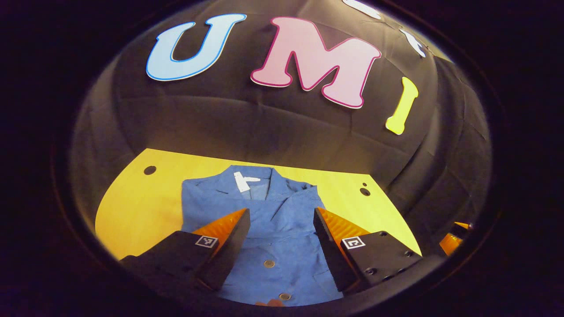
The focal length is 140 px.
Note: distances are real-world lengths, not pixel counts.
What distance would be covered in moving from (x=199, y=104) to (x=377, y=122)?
0.60 meters

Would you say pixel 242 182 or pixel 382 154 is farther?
pixel 382 154

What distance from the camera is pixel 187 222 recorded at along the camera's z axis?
0.24 metres

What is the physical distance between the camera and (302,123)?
41.1 centimetres

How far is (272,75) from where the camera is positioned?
307mm

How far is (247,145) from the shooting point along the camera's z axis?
0.46 metres

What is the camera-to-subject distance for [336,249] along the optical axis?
0.233 ft

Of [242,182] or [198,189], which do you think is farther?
[242,182]

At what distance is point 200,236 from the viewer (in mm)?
72

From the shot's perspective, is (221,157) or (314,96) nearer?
(314,96)

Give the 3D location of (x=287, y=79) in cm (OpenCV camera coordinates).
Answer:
(1.7, -25.2, 31.7)

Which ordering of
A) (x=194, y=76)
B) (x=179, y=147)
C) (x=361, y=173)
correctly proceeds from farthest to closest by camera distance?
(x=361, y=173) → (x=179, y=147) → (x=194, y=76)

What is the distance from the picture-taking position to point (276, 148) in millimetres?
477

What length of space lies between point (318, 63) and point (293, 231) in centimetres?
47.9

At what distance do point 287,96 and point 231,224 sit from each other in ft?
1.22

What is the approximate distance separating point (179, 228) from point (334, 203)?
45.3 cm

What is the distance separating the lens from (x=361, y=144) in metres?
0.46

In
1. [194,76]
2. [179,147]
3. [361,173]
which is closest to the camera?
[194,76]

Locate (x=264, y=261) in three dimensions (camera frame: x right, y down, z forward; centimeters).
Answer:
(-3.2, 21.5, 20.4)

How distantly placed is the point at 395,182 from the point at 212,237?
96.0cm

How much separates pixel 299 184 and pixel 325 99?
311 mm

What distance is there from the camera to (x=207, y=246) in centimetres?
6.2

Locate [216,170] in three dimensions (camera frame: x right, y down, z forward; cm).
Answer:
(-22.5, 3.1, 44.7)
